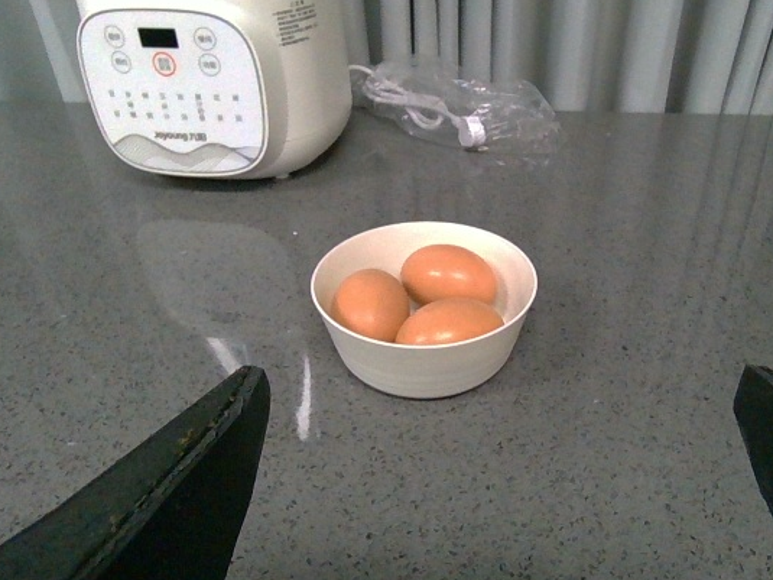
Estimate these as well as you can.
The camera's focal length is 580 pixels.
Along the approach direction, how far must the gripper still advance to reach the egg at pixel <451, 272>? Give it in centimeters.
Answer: ~19.7 cm
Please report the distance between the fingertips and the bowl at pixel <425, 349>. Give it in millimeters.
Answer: ~157 mm
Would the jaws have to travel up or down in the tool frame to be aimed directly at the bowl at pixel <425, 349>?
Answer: down
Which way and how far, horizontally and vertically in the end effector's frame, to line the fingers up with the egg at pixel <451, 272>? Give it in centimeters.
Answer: left: 0.5 cm / down: 10.1 cm
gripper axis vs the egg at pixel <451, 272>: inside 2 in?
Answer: no
